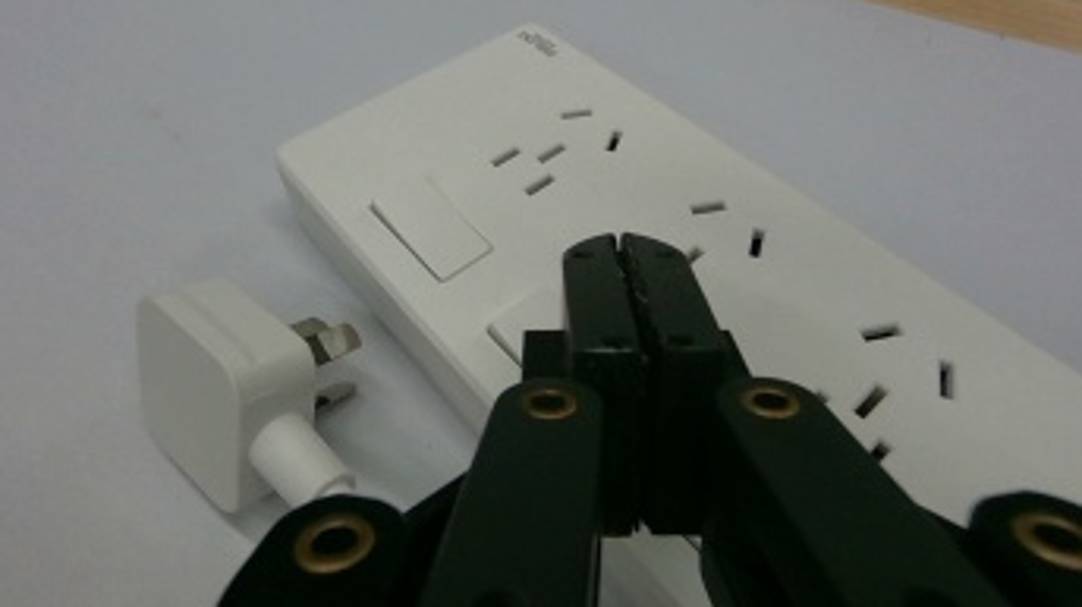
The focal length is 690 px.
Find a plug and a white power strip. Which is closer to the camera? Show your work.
Plug: at (228, 363), depth ~ 11.3 cm
White power strip: at (511, 158), depth ~ 16.4 cm
Comparison: 11.3 < 16.4
Closer to the camera: plug
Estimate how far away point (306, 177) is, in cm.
16.2
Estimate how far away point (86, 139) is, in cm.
20.9
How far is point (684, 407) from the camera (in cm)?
7.6
